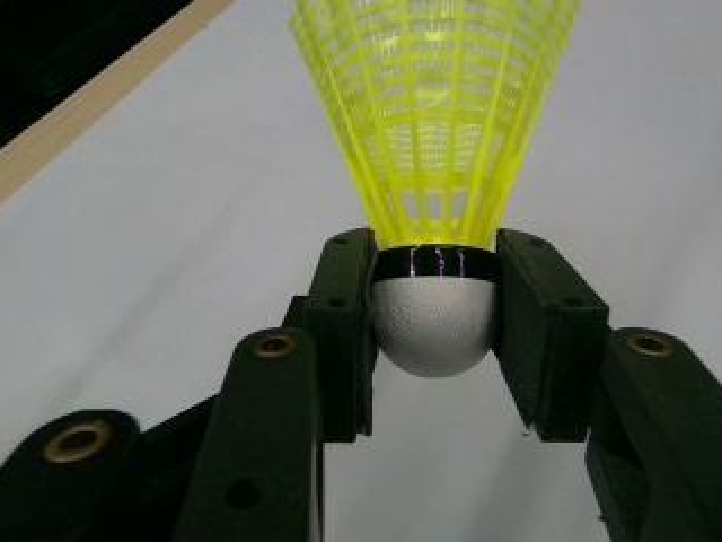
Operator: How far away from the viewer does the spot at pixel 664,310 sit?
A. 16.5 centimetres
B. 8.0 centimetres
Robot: A.
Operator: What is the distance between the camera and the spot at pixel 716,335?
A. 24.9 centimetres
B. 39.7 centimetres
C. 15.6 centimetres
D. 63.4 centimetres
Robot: C.
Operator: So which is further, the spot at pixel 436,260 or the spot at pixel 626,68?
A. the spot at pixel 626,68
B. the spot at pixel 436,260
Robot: A.
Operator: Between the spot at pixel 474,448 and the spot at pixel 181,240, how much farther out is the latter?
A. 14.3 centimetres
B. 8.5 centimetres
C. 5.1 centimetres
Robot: B.
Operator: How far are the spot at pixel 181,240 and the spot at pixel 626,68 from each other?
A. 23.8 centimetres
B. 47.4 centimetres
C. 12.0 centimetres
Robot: A.
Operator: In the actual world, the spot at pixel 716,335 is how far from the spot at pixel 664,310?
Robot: 1.8 centimetres
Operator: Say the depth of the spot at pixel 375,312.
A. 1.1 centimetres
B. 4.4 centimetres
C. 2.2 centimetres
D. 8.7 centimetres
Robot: D.
